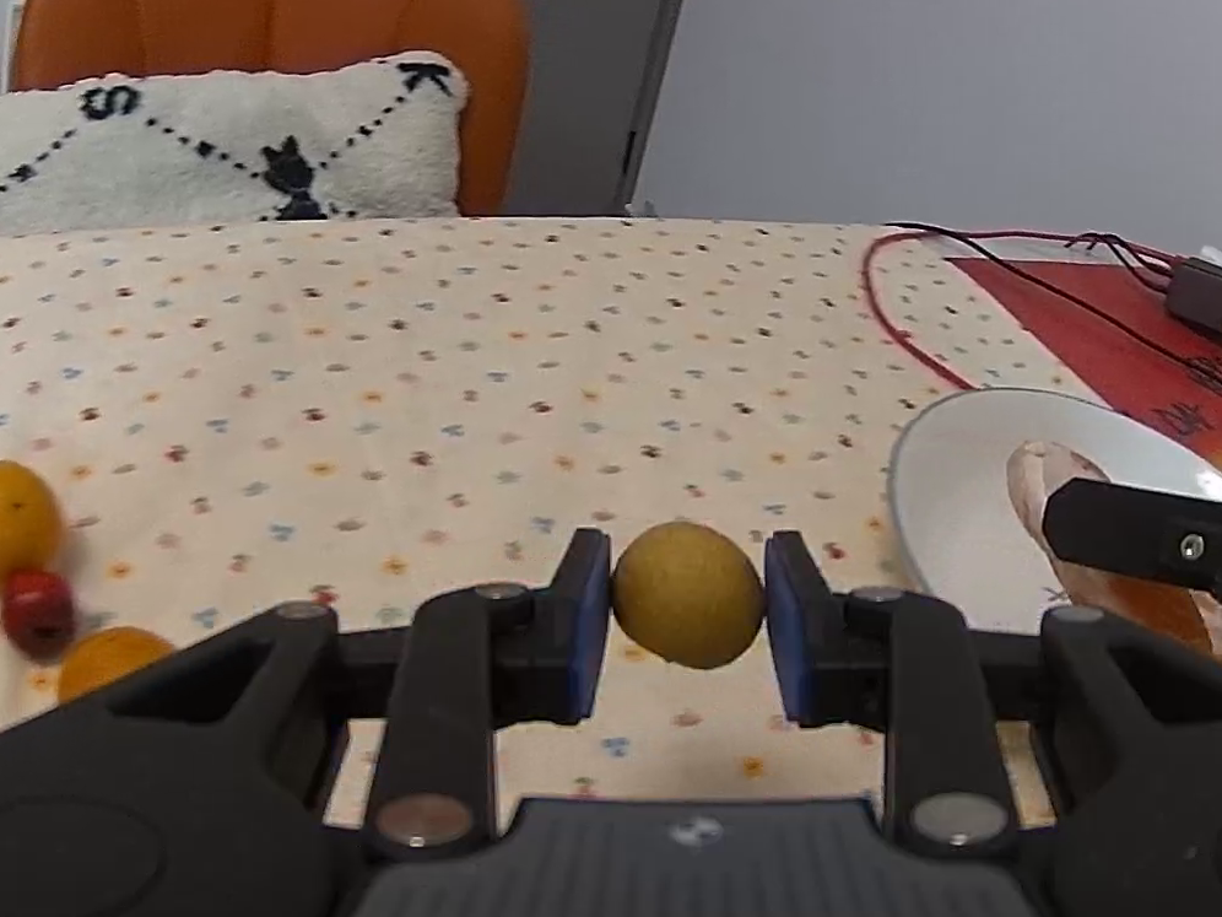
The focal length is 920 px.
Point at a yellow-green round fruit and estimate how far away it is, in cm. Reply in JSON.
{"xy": [687, 599], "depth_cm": 13.9}
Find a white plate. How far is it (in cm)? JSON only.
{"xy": [966, 549], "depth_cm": 33.0}
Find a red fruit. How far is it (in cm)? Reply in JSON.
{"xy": [39, 610], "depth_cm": 19.2}
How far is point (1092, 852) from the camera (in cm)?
5.2
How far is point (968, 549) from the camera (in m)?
0.33
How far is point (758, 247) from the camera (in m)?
0.54
